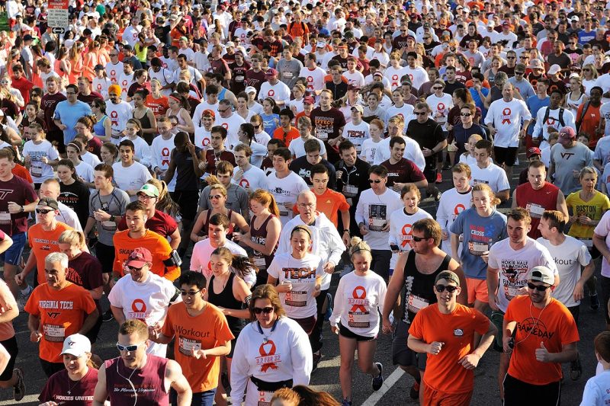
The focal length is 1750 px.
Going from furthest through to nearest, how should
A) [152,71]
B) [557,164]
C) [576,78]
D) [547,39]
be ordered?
[547,39], [152,71], [576,78], [557,164]

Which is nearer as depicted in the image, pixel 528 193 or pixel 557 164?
pixel 528 193

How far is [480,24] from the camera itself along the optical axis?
48187mm

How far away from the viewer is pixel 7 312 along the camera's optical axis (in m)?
14.3

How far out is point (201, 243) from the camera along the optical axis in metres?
16.1

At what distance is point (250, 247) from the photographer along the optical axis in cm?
1831

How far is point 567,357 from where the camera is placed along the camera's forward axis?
12.2 metres

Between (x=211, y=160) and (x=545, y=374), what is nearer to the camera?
(x=545, y=374)

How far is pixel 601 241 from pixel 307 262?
10.3 feet

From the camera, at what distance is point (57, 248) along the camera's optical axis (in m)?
16.7

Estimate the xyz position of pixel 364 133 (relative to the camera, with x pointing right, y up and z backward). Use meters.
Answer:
(0.86, 0.99, -25.05)

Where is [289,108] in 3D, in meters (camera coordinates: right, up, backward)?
(-0.25, 1.53, -28.36)

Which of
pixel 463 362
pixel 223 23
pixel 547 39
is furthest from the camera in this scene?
pixel 223 23

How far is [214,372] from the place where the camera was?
1326 centimetres

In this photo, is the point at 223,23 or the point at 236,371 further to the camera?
the point at 223,23

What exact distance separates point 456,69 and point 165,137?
40.2 feet

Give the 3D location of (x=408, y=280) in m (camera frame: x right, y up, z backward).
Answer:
(0.84, -0.63, -14.29)

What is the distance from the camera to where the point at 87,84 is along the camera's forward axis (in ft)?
97.1

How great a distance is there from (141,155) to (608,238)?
8.89 metres

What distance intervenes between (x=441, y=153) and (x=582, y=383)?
13442 mm

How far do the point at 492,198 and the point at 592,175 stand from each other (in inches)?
96.5

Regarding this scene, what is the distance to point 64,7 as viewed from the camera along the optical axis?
38.8 metres

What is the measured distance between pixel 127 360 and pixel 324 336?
272 inches
